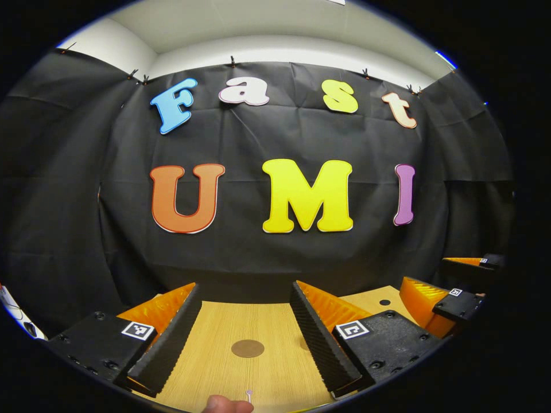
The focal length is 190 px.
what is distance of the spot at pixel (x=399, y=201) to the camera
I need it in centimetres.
About 62.9 centimetres.

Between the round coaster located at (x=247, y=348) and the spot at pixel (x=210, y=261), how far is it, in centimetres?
It comes to 37.0 centimetres.

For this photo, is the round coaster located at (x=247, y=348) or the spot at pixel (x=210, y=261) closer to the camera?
The nearer one is the round coaster located at (x=247, y=348).

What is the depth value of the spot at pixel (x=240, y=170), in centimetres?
Depth: 62.2 centimetres.

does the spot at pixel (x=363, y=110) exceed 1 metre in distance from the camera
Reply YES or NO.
NO

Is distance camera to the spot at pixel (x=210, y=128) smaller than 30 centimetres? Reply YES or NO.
NO

